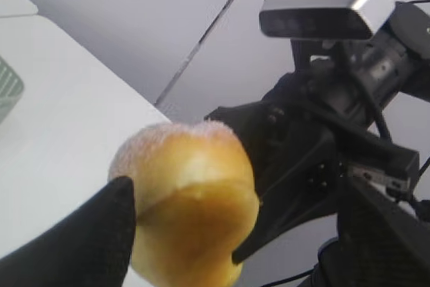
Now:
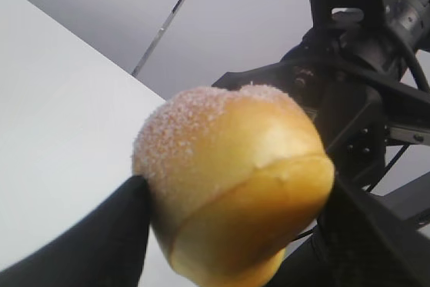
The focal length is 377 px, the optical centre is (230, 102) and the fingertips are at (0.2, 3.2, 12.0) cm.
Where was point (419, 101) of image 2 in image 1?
[369, 143]
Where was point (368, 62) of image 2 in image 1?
[329, 105]
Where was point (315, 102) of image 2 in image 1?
[282, 138]
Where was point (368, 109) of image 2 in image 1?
[322, 147]
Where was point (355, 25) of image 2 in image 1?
[328, 71]
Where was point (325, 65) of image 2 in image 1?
[294, 106]
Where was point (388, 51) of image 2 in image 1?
[354, 96]
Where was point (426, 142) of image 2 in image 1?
[373, 180]
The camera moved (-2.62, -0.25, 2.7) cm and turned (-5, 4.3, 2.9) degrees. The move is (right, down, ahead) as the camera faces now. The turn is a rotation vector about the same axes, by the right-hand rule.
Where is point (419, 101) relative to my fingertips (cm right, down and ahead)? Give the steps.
In image 1: (369, 143)
Lens distortion: small
Without the rotation = (369, 143) rotated by (5, -4.3, -2.9) degrees = (338, 103)
Parallax in x = 338 - 419 = -81 px
Pixels from centre = 338 - 230 = 108 px
Depth = (focal length · move right - pixels from centre · move ahead) / parallax = (377 · (-2.62) - 108 · 2.7) / (-81) = (-987.74 - 291.6) / (-81) = -1279.34 / (-81) = 15.8 cm
Right of the camera = (x - centre x) · depth / focal length = (419 - 230) · 15.8 / 377 = 7.9 cm
Down from the camera = (y - centre y) · depth / focal length = (101 - 102) · 15.8 / 377 = 0.0 cm
From the fingertips = (right, down, depth) - fingertips = (7.9, 0.0, 15.8) - (0.2, 3.2, 12.0) = (7.7, -3.2, 3.8) cm
If I closed now, would that point be between the fingertips? no
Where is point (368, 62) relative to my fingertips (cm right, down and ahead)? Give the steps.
In image 1: (329, 105)
Lens distortion: small
Without the rotation = (329, 105) rotated by (5, -4.3, -2.9) degrees = (299, 68)
Parallax in x = 299 - 368 = -69 px
Pixels from centre = 299 - 230 = 69 px
Depth = (focal length · move right - pixels from centre · move ahead) / parallax = (377 · (-2.62) - 69 · 2.7) / (-69) = (-987.74 - 186.3) / (-69) = -1174.04 / (-69) = 17.0 cm
Right of the camera = (x - centre x) · depth / focal length = (368 - 230) · 17.0 / 377 = 6.2 cm
Down from the camera = (y - centre y) · depth / focal length = (62 - 102) · 17.0 / 377 = -1.8 cm
From the fingertips = (right, down, depth) - fingertips = (6.2, -1.8, 17.0) - (0.2, 3.2, 12.0) = (6.0, -5.0, 5.0) cm
If I closed now, would that point be between the fingertips? no
